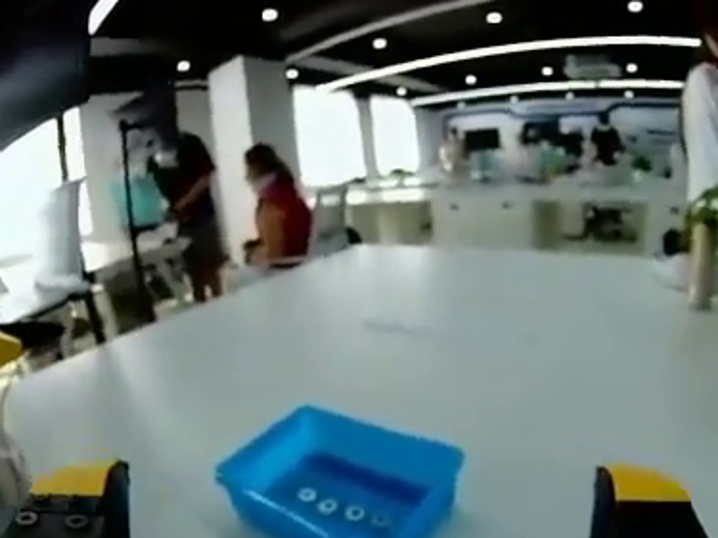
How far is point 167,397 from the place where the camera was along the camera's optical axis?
0.515m

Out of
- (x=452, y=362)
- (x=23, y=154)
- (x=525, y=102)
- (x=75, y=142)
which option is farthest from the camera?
(x=525, y=102)

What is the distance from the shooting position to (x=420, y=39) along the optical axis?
4149 mm

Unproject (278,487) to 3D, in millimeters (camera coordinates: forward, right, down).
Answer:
(332, -74, 202)

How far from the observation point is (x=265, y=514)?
0.861 feet

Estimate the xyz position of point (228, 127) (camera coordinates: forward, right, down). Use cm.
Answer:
(387.0, -134.4, -146.3)

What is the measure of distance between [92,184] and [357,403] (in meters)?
4.210

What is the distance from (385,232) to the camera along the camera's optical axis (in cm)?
358.4

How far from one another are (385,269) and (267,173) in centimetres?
110.8

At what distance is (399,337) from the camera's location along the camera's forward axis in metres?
0.641

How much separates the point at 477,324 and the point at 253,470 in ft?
1.466

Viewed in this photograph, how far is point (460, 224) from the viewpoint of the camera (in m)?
2.752

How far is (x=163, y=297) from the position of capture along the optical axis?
2395 millimetres

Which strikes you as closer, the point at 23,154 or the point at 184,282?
the point at 184,282

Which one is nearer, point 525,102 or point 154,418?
point 154,418

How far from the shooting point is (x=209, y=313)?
875mm

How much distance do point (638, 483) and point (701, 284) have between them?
2.329 feet

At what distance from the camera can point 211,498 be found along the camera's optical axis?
1.052 ft

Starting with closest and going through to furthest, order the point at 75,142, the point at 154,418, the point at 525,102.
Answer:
the point at 154,418 → the point at 75,142 → the point at 525,102

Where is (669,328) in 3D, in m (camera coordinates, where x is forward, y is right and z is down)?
(0.502, 0.491, 0.095)

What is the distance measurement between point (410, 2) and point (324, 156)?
240.4 centimetres

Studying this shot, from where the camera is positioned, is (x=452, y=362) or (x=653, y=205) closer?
(x=452, y=362)

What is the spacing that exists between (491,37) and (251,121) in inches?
112.19
